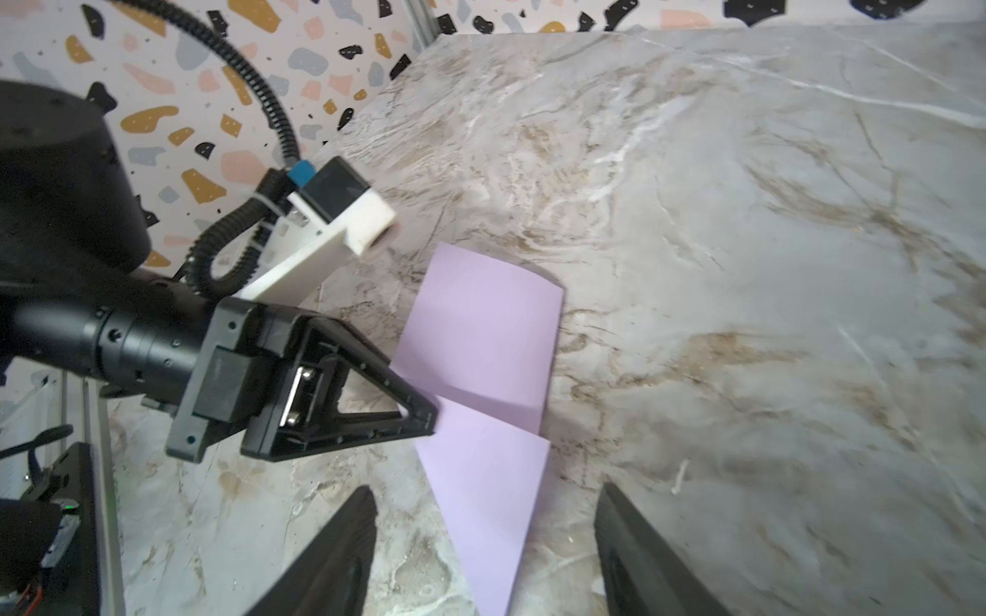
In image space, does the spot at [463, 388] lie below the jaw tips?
No

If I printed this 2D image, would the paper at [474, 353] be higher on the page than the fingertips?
Yes

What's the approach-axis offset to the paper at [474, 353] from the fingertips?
About 0.125m

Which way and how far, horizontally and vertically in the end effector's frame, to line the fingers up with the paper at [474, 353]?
Left 0.006m, then down 0.040m

